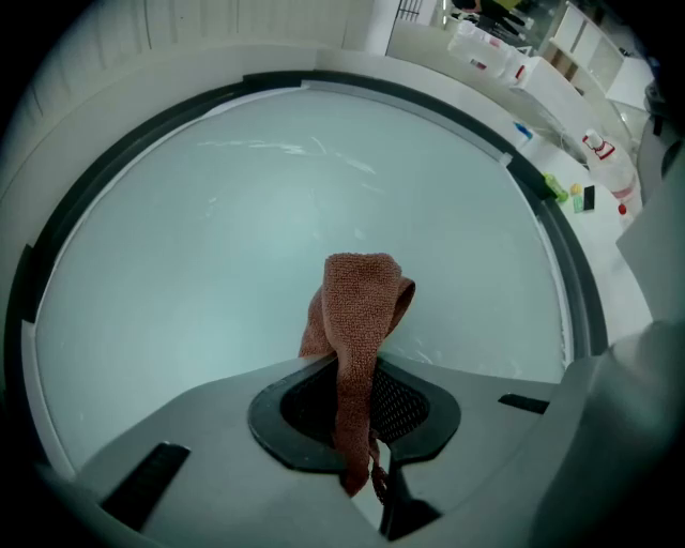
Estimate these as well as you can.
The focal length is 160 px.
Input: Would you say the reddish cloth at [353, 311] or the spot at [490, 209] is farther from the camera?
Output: the spot at [490, 209]
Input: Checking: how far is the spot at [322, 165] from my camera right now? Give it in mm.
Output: approx. 221 mm
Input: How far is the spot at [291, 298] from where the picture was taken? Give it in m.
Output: approx. 0.128 m
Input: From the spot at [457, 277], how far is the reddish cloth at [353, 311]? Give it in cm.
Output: approx. 15.2 cm
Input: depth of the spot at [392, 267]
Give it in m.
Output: approx. 0.084 m
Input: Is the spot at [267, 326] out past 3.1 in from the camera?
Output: yes
